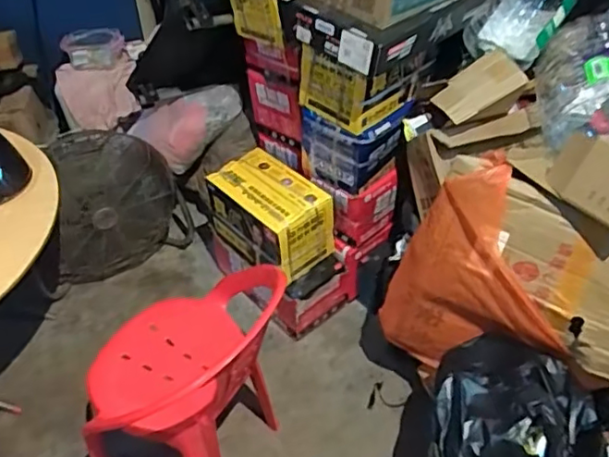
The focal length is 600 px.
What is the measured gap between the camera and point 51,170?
155.7cm

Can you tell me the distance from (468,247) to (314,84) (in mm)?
573

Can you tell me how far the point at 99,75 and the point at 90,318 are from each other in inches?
33.42

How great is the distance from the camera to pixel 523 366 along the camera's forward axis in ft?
3.937

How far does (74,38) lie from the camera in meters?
2.123

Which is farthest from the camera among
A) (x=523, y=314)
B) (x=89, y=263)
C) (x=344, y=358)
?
(x=89, y=263)

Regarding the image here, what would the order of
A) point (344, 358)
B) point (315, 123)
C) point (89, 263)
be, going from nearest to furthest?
point (315, 123), point (344, 358), point (89, 263)

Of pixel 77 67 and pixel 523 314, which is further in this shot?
pixel 77 67

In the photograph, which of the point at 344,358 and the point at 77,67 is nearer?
the point at 344,358

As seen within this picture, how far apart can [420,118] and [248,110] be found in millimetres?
656

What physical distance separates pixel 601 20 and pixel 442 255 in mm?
724

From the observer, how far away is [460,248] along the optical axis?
1228 millimetres

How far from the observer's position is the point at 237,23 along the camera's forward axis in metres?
1.667

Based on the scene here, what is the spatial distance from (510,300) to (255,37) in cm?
93.1

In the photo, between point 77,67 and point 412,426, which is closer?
point 412,426

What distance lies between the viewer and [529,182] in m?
1.138

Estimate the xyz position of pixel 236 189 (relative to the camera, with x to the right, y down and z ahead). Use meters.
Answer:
(-0.194, -0.112, 1.702)

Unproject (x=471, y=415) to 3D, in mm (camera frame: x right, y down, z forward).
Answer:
(313, 351, 1153)

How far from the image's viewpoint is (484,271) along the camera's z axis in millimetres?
1241

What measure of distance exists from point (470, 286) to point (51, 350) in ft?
4.208

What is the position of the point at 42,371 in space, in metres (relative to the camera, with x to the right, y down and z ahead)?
(-0.789, 0.429, 1.794)

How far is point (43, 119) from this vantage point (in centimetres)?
217.5

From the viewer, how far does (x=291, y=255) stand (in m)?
1.634
